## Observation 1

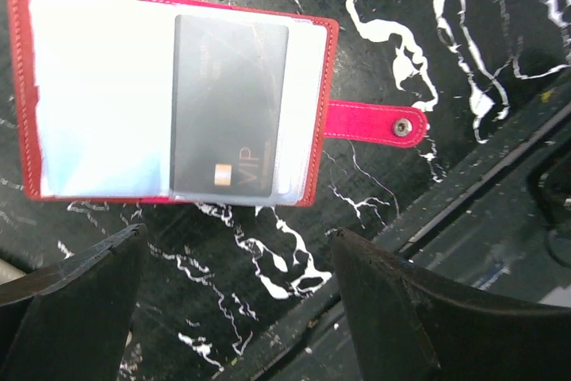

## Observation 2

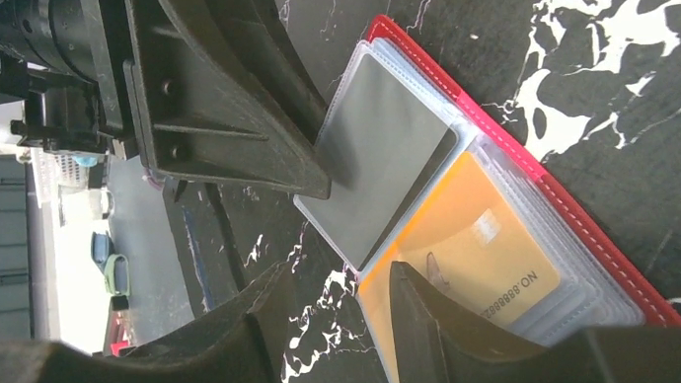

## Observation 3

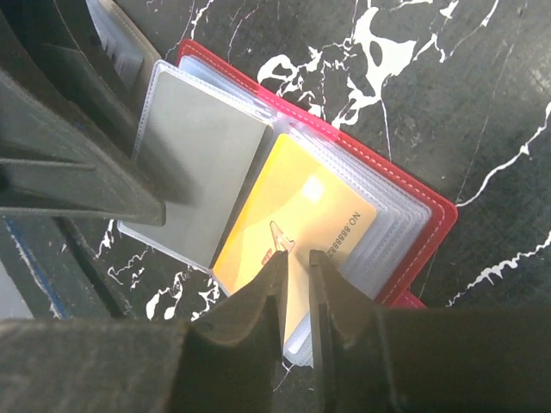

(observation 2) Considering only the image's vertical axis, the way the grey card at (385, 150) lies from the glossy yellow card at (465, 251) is up.
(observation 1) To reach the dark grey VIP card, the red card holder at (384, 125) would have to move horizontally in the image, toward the left.
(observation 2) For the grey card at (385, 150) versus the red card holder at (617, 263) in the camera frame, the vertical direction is up.
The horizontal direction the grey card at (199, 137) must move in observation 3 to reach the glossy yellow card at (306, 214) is right.
